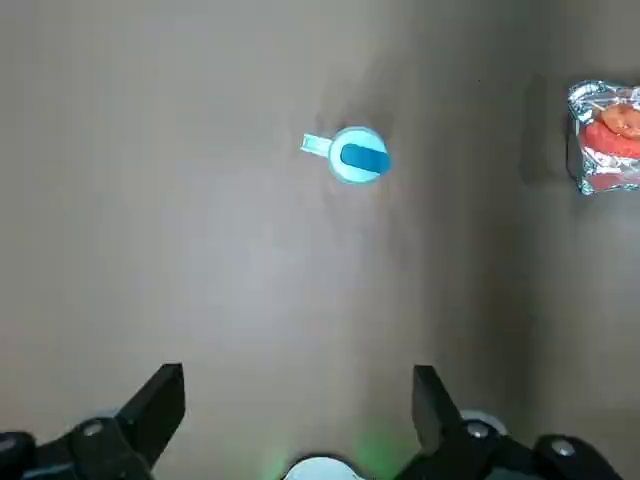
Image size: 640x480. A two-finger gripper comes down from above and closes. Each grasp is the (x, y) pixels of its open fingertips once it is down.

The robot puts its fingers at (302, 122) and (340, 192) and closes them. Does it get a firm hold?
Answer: No

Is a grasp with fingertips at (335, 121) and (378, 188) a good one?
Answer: Yes

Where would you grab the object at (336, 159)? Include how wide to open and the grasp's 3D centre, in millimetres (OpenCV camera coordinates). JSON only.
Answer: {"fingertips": [[356, 118], [356, 191]], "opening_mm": 80, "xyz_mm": [40, -102, 440]}

